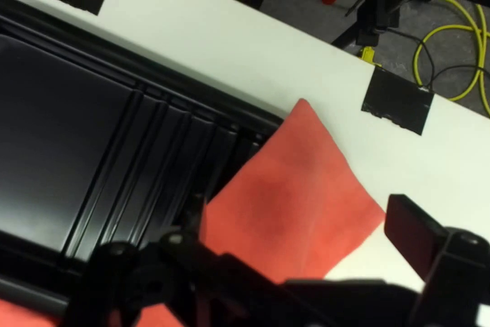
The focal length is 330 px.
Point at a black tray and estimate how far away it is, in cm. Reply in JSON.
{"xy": [89, 142], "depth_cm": 21.4}
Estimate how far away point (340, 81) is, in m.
0.237
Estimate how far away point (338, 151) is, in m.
0.225
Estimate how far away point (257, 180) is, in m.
0.209
